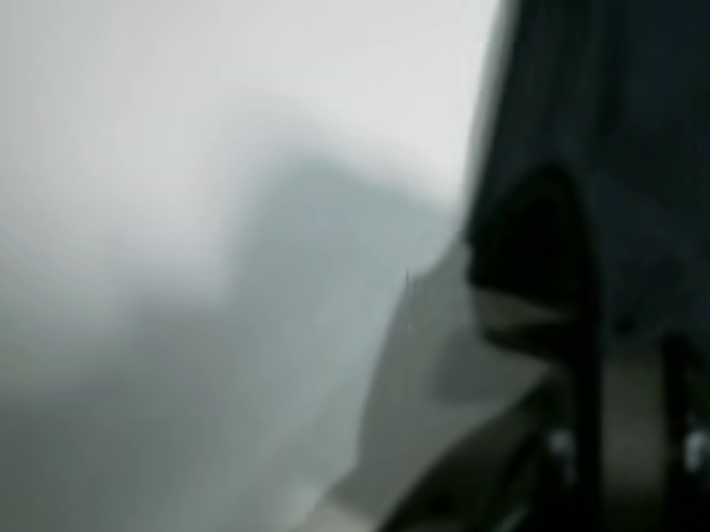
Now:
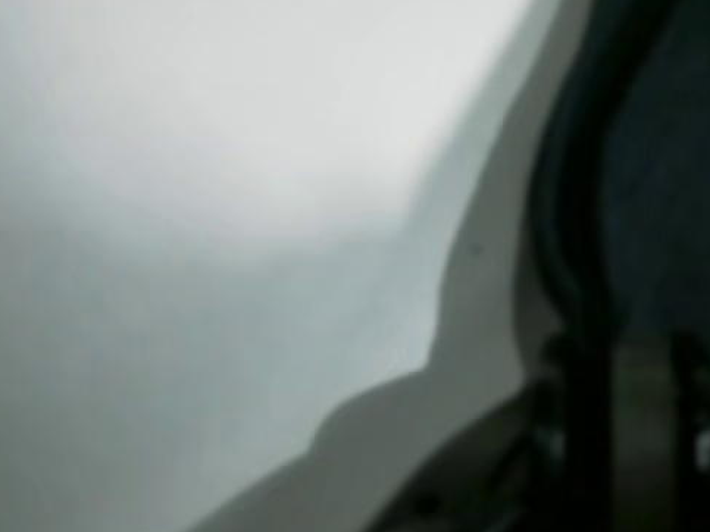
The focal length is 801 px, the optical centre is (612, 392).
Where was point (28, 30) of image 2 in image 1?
out of view
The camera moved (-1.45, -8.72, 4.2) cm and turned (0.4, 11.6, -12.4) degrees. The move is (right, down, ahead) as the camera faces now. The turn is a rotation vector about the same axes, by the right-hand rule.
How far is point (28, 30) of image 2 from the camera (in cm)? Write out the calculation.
Same point in image 1: out of view, so can't triangulate
Depth ~ 10.3 cm
